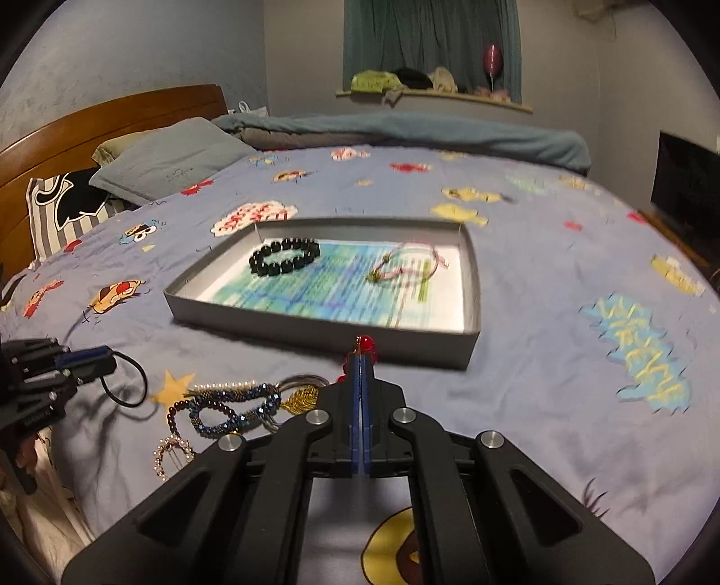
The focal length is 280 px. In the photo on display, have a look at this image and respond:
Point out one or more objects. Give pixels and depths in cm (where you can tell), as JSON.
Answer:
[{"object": "pink cord bracelet", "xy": [407, 266]}, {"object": "shallow grey tray", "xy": [470, 266]}, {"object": "cartoon-print bedspread", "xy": [539, 287], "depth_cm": 25.3}, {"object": "black bead bracelet", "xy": [285, 257]}]

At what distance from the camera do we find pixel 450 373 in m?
0.176

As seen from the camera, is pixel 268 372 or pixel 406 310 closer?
pixel 268 372

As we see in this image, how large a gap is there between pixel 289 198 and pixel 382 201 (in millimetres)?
200

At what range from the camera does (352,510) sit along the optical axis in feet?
0.359

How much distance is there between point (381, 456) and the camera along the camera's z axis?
6.7 centimetres

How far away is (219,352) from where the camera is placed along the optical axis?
21.3cm

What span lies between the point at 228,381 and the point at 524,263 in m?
0.336

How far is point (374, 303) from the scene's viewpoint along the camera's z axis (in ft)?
0.834

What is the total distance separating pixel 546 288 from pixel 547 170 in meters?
0.873

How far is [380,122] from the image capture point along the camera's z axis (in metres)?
1.030

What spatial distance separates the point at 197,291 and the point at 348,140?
1035mm

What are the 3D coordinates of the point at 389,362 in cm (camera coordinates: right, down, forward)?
(2.3, 4.7, 19.0)

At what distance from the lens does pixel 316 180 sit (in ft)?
2.143

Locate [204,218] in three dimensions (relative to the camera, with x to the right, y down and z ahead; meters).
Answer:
(-0.319, -0.159, 0.502)

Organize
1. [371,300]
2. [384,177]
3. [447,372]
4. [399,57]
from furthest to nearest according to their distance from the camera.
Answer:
1. [399,57]
2. [384,177]
3. [371,300]
4. [447,372]

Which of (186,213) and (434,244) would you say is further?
(186,213)

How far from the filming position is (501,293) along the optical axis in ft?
0.818
